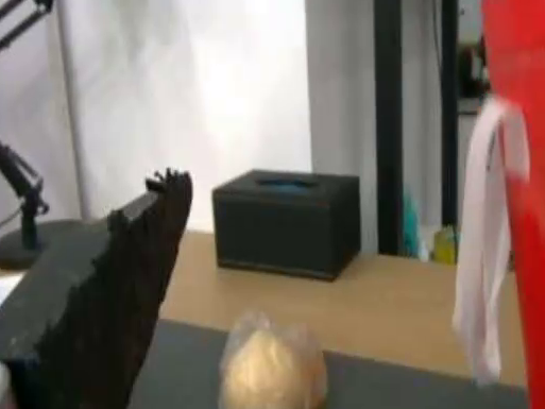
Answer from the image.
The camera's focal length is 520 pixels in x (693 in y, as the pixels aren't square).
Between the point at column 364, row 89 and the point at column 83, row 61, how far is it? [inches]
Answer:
22
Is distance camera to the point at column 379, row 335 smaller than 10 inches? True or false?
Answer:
False.
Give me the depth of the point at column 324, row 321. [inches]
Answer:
26
